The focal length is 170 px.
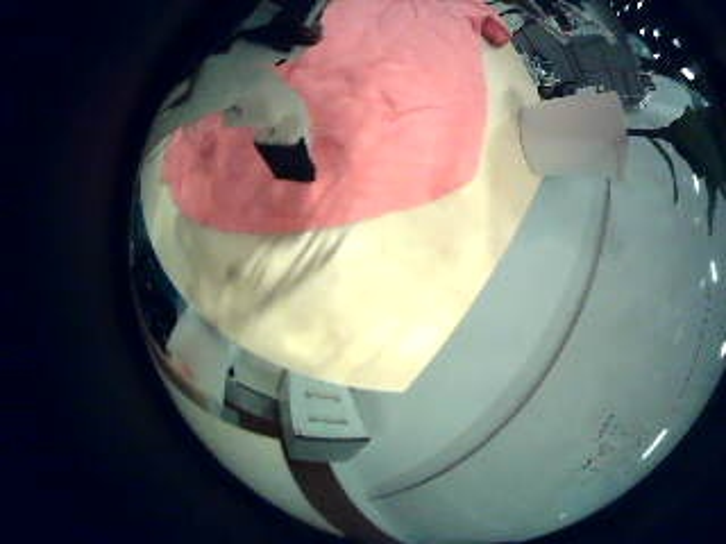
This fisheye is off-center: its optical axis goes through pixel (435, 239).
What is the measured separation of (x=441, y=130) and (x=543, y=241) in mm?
779

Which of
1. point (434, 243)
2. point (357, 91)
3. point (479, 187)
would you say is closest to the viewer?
point (357, 91)

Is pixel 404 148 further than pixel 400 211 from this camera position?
No

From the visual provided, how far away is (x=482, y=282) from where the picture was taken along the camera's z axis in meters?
0.315

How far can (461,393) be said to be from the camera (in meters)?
0.544

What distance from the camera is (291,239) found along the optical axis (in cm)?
13.2

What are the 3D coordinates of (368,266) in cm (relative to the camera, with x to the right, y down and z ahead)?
(-7.6, 3.0, 18.3)

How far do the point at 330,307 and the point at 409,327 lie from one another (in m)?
0.120

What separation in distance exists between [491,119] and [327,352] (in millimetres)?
430

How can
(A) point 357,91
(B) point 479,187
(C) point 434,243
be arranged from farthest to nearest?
(B) point 479,187 → (C) point 434,243 → (A) point 357,91

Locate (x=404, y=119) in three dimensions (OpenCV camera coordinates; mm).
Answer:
(-33, -130, 158)

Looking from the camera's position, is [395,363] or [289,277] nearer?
[289,277]

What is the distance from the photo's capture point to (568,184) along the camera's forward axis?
0.818 metres

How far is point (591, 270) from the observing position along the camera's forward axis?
1.776 ft

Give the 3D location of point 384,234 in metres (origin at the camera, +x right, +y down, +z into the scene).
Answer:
(-0.058, -0.006, 0.188)

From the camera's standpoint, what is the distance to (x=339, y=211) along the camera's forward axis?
0.473 feet

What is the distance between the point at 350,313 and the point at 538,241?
0.847 metres

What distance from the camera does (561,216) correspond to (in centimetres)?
75.2

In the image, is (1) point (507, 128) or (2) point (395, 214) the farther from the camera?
(1) point (507, 128)

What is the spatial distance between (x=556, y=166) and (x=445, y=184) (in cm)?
26.2

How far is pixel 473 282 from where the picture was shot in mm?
298

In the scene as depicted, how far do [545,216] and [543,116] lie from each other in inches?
27.12

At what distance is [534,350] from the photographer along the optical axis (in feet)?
1.688
